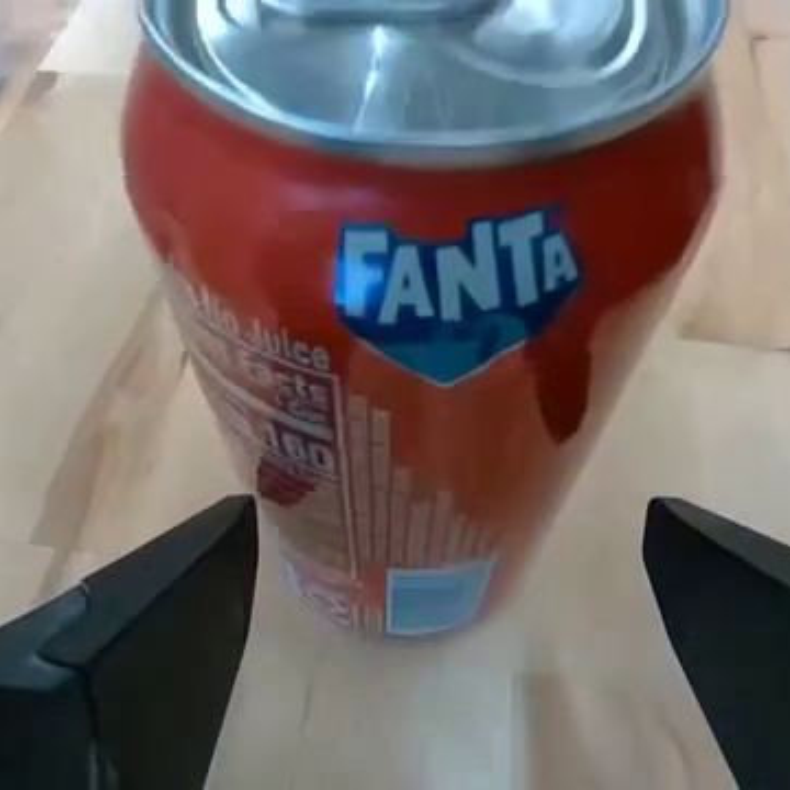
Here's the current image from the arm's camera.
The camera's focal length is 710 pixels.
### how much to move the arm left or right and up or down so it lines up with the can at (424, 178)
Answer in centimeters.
left: 0.7; up: 5.3

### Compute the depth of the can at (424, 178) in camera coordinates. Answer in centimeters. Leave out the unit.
6.0

